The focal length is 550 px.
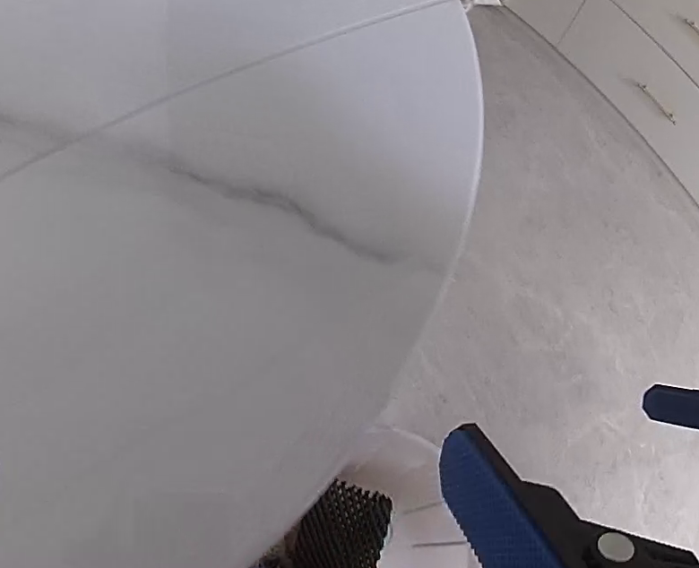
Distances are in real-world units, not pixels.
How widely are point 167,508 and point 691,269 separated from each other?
167.5cm

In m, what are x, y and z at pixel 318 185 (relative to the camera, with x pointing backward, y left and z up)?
(-0.305, 0.016, 0.055)

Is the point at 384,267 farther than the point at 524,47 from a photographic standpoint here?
No

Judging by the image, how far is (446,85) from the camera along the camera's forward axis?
0.376 meters

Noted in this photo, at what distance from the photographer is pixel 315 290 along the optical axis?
278 mm

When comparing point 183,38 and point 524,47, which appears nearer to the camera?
point 183,38

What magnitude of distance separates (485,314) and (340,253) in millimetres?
927

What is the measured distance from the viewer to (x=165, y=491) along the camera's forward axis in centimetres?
21.6

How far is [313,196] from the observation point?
30.1 centimetres

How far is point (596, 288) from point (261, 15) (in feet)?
3.840

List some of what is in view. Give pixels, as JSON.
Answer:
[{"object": "net", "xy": [344, 538]}]

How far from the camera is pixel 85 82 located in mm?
293

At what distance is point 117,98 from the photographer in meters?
0.295

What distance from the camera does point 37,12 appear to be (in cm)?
31.0

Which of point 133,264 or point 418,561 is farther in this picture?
point 418,561

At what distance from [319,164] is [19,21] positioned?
0.776ft

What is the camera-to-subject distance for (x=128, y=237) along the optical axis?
25.9cm

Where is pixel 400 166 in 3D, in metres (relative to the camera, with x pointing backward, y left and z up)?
(-0.329, -0.032, 0.070)
